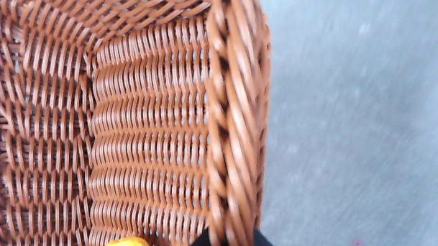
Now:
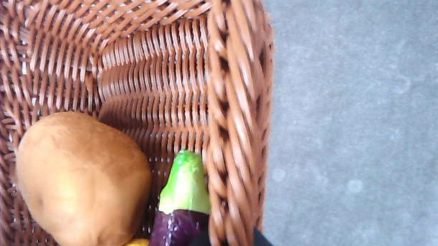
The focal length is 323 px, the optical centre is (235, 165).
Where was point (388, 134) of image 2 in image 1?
[318, 122]
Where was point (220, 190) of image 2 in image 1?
moved
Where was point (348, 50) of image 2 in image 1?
[306, 65]
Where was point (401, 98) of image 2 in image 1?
[331, 102]
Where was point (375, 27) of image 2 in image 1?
[326, 55]
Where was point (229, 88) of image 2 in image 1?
moved
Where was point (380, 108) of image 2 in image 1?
[317, 105]
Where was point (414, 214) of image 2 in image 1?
[323, 171]
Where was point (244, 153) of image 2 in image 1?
moved
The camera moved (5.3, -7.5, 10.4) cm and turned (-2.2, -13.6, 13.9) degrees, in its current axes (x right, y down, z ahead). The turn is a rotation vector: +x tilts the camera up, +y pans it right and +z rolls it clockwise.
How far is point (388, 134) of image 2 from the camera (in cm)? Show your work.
In image 1: (318, 122)
Lens distortion: small
Without the rotation = (318, 122) rotated by (2.2, 13.6, -13.9) degrees = (391, 74)
Shift in y = 74 - 134 = -60 px
Pixels from centre = 74 - 165 = -91 px
Depth = (focal length * move down - pixels from centre * move ahead) / shift = (323 * (-7.5) - (-91) * 10.4) / (-60) = (-2422.5 - (-946.4)) / (-60) = -1476.1 / (-60) = 24.6 cm
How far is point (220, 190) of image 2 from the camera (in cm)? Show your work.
In image 1: it moved, so can't triangulate
Estimated depth: about 10.2 cm
